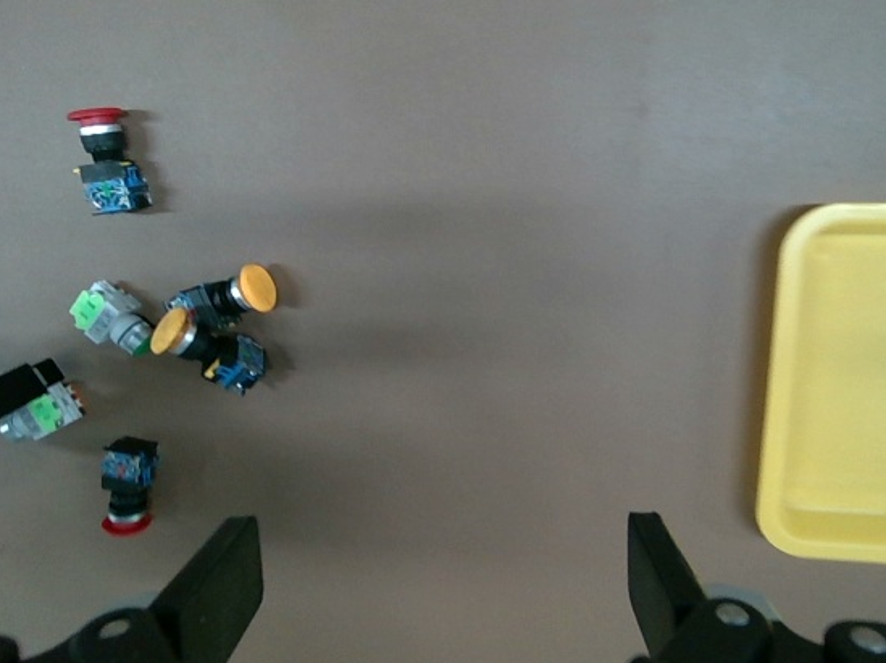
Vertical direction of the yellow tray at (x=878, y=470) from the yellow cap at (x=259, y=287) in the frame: down
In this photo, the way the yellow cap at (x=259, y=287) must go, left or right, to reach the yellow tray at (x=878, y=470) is right.
